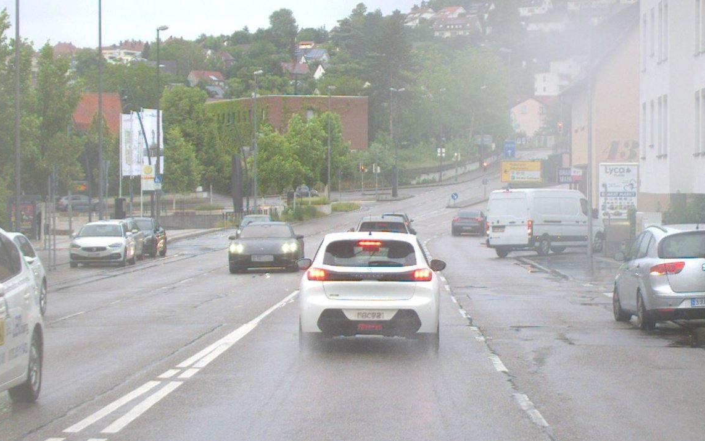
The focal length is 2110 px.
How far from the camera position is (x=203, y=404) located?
59.3 feet

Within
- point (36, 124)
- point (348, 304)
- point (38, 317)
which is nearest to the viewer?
point (38, 317)

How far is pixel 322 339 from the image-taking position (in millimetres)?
22792

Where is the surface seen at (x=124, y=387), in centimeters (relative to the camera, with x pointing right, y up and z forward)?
(-212, -154, 1970)

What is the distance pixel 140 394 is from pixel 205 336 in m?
9.78

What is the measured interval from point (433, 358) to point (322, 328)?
4.33ft

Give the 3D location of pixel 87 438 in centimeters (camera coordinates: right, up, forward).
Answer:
(-188, -154, 1499)

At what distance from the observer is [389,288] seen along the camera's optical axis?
24.3m

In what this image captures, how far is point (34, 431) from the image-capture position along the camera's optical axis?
15898 millimetres

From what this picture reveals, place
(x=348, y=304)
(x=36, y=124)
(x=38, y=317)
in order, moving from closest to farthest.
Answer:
(x=38, y=317)
(x=348, y=304)
(x=36, y=124)

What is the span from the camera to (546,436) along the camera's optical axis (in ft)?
51.2

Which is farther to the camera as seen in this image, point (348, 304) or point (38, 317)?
point (348, 304)

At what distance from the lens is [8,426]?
16.3 m

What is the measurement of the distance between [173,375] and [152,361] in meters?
2.31

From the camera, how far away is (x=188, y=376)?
21518mm

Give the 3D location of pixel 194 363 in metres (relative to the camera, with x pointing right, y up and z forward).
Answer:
(-1.75, -1.57, 23.46)

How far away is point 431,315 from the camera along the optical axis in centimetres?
2434

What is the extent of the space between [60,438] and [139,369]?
7266mm

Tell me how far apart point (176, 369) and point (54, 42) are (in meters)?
54.3

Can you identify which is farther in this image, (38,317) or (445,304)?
(445,304)

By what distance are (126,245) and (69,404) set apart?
49178 millimetres

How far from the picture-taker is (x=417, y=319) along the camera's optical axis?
79.7 feet

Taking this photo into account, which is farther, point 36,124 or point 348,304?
point 36,124
